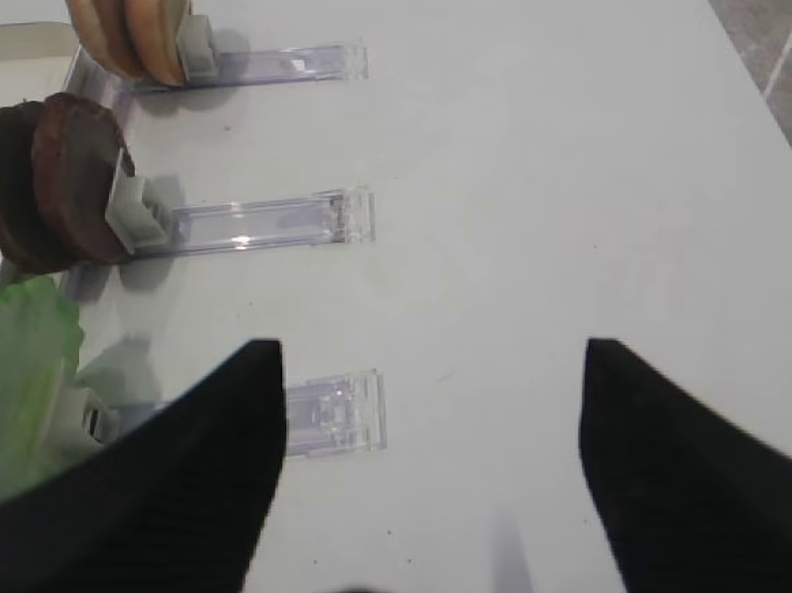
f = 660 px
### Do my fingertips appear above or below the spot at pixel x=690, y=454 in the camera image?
The fingertips appear above the spot at pixel x=690, y=454 in the camera image.

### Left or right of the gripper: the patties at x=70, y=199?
For the patties at x=70, y=199, it's left.

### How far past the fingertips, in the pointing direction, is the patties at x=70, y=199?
About 20.4 centimeters.

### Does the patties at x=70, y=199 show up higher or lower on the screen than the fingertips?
The patties at x=70, y=199 is higher in the photo.

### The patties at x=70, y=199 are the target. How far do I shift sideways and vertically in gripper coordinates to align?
Move the gripper 17.3 centimeters to the left and 3.0 centimeters down.

